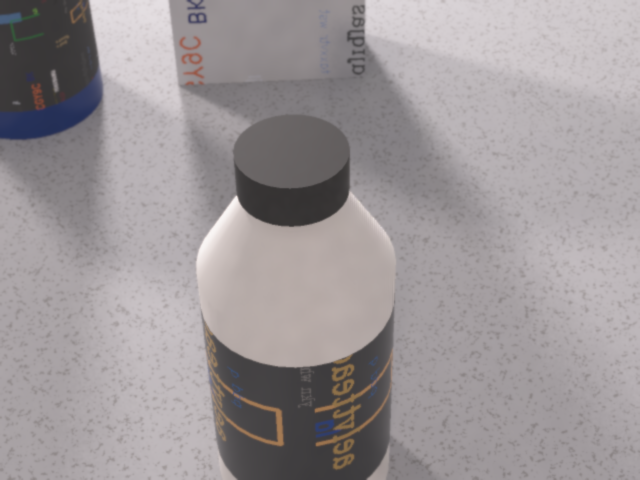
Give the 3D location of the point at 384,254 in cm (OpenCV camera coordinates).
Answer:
(1.8, 0.4, 33.9)

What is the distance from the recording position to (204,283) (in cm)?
33.8

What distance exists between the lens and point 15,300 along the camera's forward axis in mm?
463

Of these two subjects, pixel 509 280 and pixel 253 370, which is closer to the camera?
pixel 253 370

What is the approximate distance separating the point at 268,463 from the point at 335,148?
0.103m

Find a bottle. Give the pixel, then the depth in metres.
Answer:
(298, 312), 0.324 metres

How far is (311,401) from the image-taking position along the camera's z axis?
0.345 metres

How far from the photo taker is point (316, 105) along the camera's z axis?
0.547 metres

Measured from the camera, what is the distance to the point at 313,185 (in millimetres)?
309

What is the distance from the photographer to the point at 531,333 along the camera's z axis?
1.465 feet

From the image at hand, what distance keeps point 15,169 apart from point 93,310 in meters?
0.093

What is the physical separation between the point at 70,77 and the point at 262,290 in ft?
0.766

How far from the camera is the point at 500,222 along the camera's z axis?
490mm

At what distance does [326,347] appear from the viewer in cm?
33.1

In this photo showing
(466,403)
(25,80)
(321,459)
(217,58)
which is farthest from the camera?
(217,58)

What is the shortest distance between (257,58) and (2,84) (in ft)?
0.365

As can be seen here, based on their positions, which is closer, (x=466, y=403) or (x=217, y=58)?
(x=466, y=403)

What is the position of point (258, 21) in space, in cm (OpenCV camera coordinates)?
(-2.7, -9.5, 53.8)
